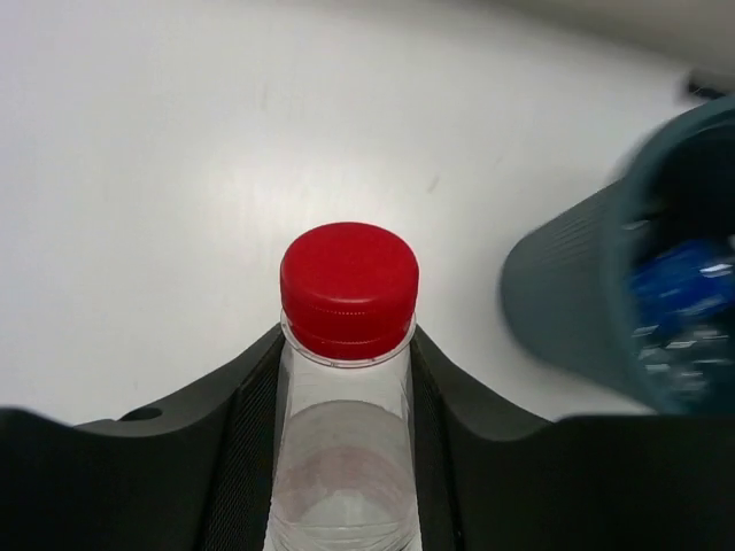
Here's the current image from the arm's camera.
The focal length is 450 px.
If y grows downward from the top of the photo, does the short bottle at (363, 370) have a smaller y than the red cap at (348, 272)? no
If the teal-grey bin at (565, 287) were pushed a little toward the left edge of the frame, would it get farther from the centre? no
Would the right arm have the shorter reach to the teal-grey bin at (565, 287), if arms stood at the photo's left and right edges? yes
